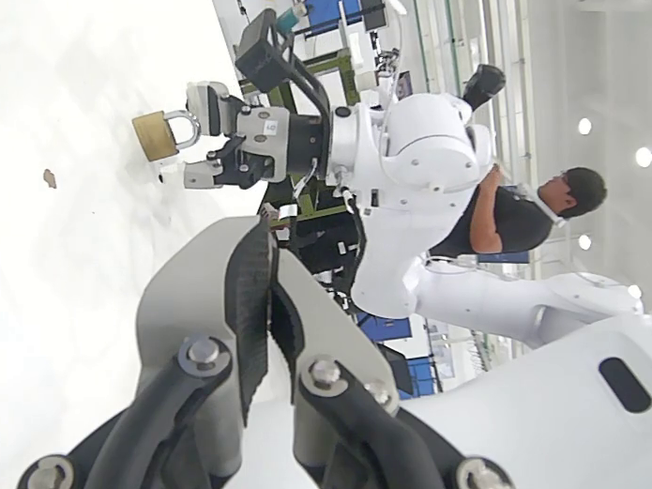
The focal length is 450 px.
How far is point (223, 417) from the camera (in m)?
0.089
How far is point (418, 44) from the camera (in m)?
5.275
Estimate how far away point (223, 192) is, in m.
0.641
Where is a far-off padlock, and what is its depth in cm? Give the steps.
Location: (152, 129)
Endpoints: (161, 112), (175, 154)
Span in pixels = √((175 - 161)² + (154 - 112)²) = 44 px
True span ≈ 4.3 cm
Distance from the camera = focal length × true span / span in pixels = 450 × 4.3 / 44 = 44.0 cm
